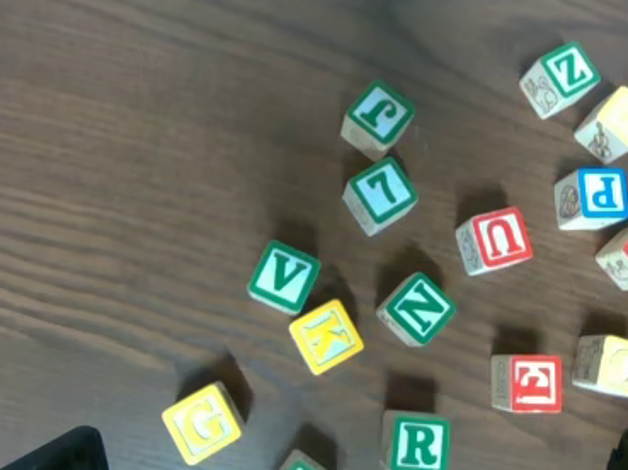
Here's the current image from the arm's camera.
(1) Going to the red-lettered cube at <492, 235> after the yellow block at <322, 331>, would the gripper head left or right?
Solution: Right.
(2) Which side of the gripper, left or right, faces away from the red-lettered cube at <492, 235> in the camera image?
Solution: Left.
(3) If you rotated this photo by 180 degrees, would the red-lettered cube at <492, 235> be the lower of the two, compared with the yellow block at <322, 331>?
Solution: Yes.
